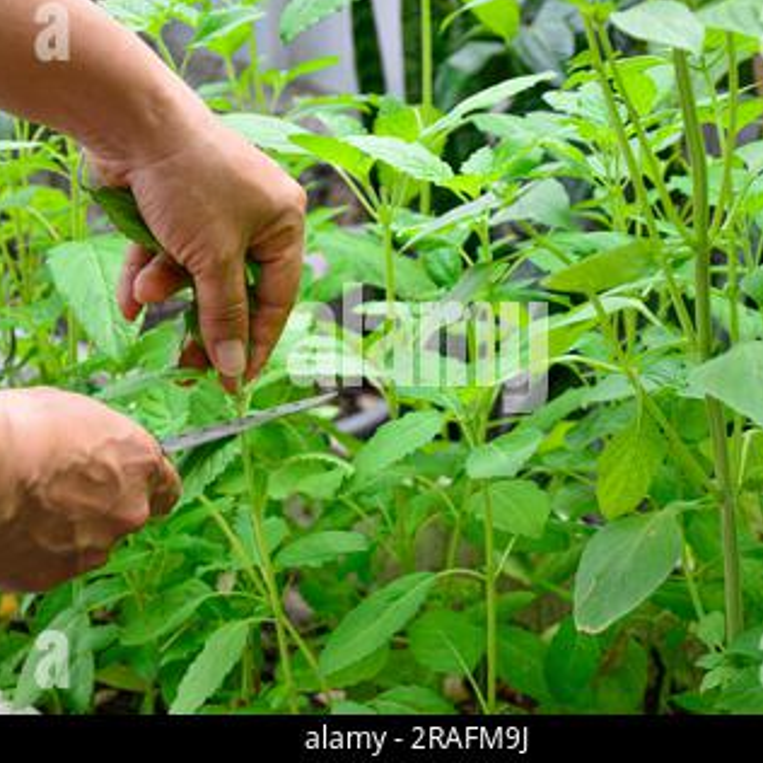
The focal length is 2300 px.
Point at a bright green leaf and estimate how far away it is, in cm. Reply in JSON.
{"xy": [759, 377], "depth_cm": 126.6}
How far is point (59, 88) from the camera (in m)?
1.444
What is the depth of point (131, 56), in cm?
144.8
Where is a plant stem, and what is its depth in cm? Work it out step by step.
Position in the image: (708, 339)
Opposite edges: (684, 54), (732, 638)
Size in the image = √((732 − 684)² + (638 − 54)²) = 586 px
Physical size ≈ 35.3 cm
Depth = focal length × physical size ÷ size in the image = 2300 × 35.3 ÷ 586 = 138.5 cm
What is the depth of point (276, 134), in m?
1.523
